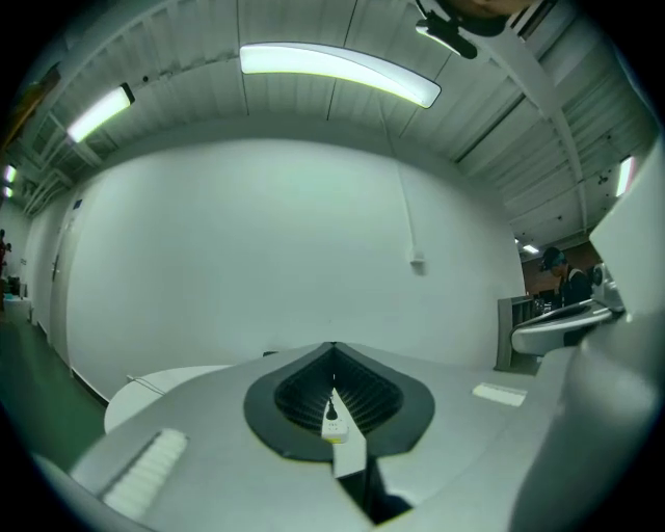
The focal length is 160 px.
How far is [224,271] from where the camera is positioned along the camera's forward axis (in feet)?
2.183

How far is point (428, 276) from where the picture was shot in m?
0.867

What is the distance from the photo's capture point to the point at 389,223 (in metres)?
0.900

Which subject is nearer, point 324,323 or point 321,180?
point 324,323

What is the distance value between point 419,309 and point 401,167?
1.064 m

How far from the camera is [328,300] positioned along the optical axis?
0.729 m

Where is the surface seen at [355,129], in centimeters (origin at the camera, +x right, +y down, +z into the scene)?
(21.0, -119.1, 110.7)

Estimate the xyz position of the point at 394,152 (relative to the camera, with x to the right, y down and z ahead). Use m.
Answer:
(0.532, -0.965, 1.112)

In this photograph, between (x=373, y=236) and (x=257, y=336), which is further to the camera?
(x=373, y=236)

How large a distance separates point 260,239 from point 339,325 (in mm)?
572

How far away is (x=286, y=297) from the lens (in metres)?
0.696

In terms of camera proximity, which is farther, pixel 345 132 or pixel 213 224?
pixel 345 132

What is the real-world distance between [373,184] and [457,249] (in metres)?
0.782

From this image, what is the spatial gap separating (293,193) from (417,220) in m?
0.807

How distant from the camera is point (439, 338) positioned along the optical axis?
0.785 meters

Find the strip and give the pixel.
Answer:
(334, 424)

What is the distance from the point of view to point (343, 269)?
2.556ft

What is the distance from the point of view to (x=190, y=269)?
62.9 centimetres
